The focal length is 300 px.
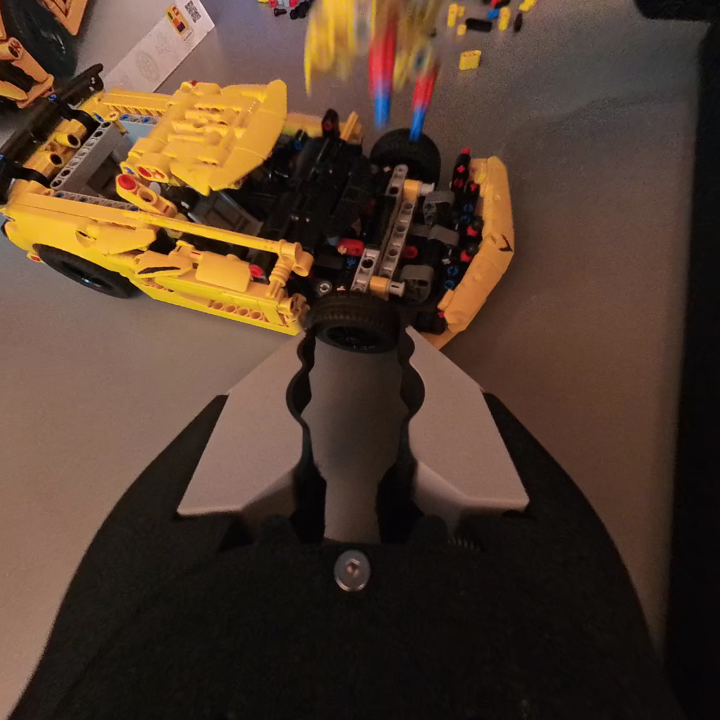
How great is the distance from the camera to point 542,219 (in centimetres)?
18.4

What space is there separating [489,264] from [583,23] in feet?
0.927

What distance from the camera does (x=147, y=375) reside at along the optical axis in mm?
173

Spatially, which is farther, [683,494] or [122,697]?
[683,494]

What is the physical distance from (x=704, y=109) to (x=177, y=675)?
356 mm

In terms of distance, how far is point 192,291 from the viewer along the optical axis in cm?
14.8

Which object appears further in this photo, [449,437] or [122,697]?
[449,437]

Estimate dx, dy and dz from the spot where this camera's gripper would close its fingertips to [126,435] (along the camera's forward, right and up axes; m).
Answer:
(0.009, -0.125, -0.055)

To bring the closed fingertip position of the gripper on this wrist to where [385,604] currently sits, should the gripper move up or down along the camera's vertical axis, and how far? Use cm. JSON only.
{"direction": "down", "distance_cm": 5.1}

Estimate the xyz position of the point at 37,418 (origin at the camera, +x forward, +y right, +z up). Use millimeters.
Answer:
(170, -182, -33)

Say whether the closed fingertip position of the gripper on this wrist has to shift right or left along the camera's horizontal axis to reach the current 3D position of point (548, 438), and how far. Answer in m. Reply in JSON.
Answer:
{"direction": "right", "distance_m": 0.088}

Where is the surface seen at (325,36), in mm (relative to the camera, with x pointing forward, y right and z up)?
(81, -9, 87)

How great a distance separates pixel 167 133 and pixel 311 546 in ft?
0.568

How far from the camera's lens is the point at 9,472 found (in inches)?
6.31

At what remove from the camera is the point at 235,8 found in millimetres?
312

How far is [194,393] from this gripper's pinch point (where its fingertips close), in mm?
98

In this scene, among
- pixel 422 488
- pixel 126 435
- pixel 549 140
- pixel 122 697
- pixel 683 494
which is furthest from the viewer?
pixel 549 140

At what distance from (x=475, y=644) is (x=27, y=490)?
0.221 metres

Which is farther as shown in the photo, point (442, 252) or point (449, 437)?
point (442, 252)

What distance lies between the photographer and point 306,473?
0.234 feet

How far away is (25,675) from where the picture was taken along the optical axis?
128 mm

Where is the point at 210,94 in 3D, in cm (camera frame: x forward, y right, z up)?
(13.9, -6.9, 12.3)

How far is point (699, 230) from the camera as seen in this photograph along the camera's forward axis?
0.543 ft

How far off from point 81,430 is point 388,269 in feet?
0.611

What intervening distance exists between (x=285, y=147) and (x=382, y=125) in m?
0.105

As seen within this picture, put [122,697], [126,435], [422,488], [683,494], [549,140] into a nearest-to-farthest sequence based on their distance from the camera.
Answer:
1. [122,697]
2. [422,488]
3. [683,494]
4. [126,435]
5. [549,140]

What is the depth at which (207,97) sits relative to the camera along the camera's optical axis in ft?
0.454
